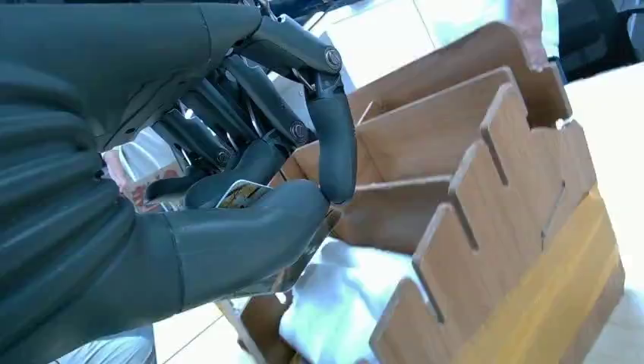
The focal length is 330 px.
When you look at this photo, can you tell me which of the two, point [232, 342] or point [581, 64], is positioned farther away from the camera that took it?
Point [581, 64].

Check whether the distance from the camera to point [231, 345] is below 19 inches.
Yes.

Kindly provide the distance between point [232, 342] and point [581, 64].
58.0 inches.

